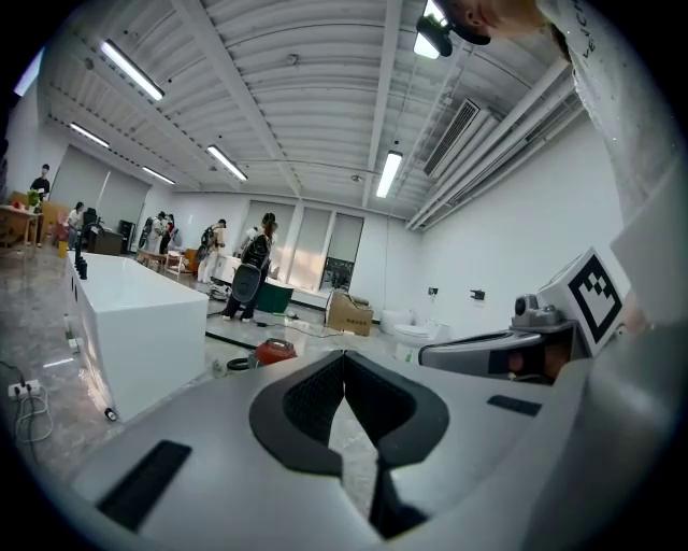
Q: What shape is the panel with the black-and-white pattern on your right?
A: It is a flat square, seen tilted at an angle.
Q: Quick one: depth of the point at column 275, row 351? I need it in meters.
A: 0.8 meters.
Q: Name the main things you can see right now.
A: People, white block-like unit, cardboard box, red item, toilet, ceiling lights, windows, power strip, black-and-white marker
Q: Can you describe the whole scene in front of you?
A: I'm in a large, bright room with white walls, a ribbed white ceiling and long strip lights. Several people are standing or working towards the back, some of them wearing dark gear on their backs. Nearer to me are a white block-like unit, a cardboard box and a red item on the shiny floor, with my dark gripper jaws in the foreground.
